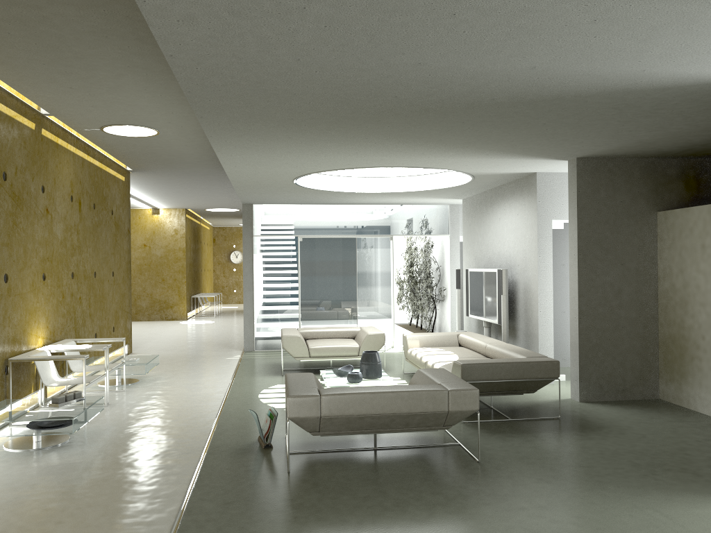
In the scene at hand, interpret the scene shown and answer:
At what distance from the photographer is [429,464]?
4721 millimetres

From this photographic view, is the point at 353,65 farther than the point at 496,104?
No

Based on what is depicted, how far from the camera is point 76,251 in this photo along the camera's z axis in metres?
8.18

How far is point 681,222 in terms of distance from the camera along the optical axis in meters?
6.50

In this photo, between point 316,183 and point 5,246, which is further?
point 316,183

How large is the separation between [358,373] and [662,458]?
3.28 metres

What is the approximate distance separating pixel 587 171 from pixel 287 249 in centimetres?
600

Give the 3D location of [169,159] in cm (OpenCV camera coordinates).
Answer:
(-303, -174, 1004)

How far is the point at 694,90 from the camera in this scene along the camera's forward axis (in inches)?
165

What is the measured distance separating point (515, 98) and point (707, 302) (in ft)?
10.9

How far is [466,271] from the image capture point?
395 inches

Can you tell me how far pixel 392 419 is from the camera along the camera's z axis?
185 inches

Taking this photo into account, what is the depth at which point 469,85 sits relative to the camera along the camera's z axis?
403cm

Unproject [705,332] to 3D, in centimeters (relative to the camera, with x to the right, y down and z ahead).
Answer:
(350, 66, 615)

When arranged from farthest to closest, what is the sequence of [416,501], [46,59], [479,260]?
[479,260] → [46,59] → [416,501]

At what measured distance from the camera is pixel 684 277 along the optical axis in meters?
6.47

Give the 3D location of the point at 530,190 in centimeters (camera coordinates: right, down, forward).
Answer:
(228, -99, 801)

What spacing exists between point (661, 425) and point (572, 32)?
165 inches

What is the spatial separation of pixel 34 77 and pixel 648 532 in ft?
19.8

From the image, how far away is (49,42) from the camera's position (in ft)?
15.8

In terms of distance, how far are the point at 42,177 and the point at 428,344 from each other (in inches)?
205

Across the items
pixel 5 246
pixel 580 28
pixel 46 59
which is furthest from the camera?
pixel 5 246
